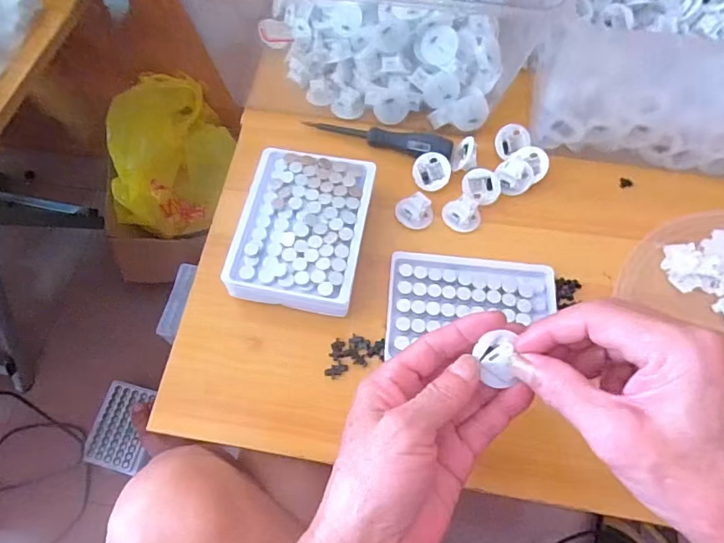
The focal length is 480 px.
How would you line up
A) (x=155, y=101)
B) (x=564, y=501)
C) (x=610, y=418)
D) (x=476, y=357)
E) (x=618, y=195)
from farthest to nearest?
(x=155, y=101) → (x=618, y=195) → (x=564, y=501) → (x=476, y=357) → (x=610, y=418)

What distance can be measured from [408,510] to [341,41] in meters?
0.398

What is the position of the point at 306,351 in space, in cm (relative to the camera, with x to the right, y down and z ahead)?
(-4.4, 6.1, 36.8)

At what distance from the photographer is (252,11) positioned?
493 millimetres

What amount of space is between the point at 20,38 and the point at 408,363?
515 mm

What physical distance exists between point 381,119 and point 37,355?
0.749 m

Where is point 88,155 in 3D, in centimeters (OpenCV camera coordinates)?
(-54.9, -23.2, 91.8)

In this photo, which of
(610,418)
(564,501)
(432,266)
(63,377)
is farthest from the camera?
(63,377)

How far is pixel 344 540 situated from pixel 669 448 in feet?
0.491

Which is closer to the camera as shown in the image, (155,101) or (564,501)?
(564,501)

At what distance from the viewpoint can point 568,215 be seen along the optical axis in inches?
16.82

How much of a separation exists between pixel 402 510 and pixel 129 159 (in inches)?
27.58

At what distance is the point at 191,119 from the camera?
0.774m

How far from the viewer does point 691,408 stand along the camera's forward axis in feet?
0.697

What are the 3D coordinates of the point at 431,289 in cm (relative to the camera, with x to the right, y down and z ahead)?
(5.3, 1.4, 38.6)

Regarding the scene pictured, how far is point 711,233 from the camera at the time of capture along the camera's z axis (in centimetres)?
42.0

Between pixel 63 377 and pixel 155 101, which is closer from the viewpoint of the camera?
pixel 155 101

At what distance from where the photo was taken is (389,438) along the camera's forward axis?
245mm

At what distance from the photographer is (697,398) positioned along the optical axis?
0.212m

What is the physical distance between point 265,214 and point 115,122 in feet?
1.588

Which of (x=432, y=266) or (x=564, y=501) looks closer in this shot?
(x=564, y=501)

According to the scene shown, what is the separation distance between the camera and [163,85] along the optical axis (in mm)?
728

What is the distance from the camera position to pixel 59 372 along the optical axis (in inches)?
33.61
